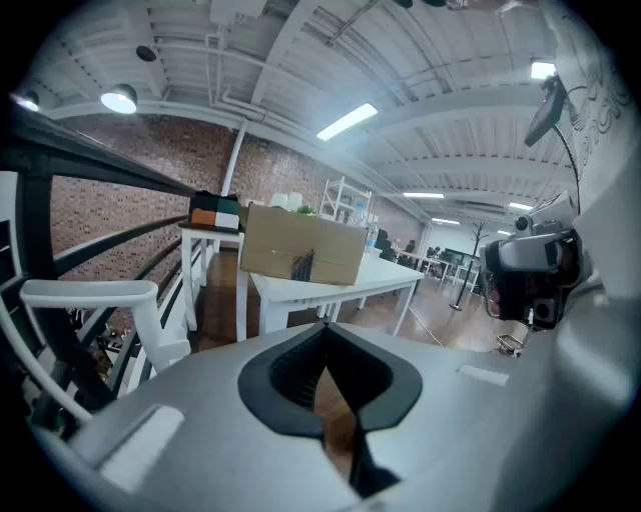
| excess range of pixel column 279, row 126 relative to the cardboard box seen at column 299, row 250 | 7.1 ft |
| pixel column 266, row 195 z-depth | 10.2 ft |
